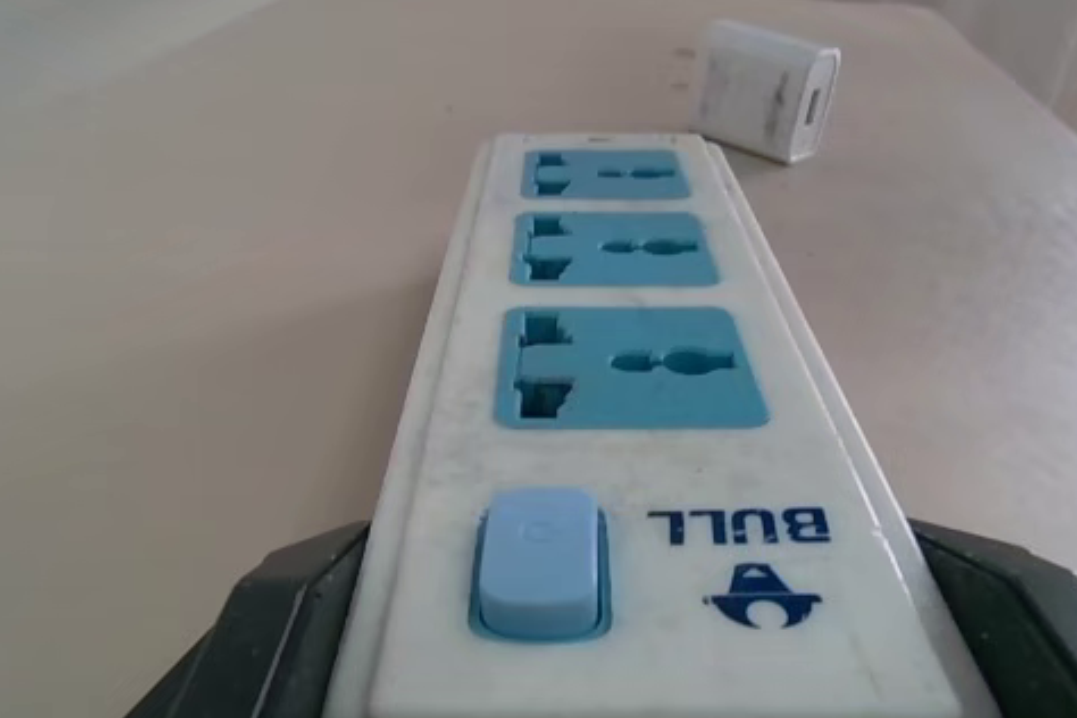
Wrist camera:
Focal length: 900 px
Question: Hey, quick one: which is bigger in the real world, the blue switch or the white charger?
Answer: white charger

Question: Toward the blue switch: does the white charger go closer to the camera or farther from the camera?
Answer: closer

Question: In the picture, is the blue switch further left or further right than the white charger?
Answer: left

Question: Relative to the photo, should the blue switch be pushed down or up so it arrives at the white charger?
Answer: up

